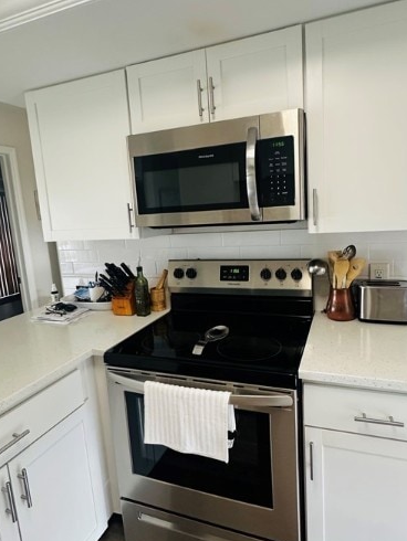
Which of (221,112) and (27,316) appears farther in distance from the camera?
(27,316)

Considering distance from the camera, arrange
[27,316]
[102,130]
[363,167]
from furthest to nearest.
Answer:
[27,316] → [102,130] → [363,167]

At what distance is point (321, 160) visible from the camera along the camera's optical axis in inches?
56.4

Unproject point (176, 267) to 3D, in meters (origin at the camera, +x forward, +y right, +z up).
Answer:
(1.97, -0.15, 0.02)

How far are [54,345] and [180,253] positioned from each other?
32.3 inches

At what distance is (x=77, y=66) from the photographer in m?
1.69

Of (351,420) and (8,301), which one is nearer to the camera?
(351,420)

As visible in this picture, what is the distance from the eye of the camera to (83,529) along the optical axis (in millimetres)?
1519

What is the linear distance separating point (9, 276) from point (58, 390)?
5.48m

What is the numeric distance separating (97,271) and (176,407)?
128cm

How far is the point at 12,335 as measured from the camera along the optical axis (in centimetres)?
178

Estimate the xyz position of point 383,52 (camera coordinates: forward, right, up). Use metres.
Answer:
(1.28, 0.68, 0.82)

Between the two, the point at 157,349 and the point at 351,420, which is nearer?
the point at 351,420

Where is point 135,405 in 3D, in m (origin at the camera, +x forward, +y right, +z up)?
(1.48, -0.28, -0.56)

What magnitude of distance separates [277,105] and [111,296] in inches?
52.8

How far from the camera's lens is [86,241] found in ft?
7.55

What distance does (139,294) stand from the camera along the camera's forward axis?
1901mm

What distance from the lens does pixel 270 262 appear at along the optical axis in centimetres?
178

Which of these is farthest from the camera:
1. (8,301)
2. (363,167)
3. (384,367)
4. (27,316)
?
(8,301)

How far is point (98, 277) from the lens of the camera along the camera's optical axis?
86.5 inches

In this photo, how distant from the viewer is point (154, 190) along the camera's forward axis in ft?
5.49

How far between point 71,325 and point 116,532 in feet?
3.37

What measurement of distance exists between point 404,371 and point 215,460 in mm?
777
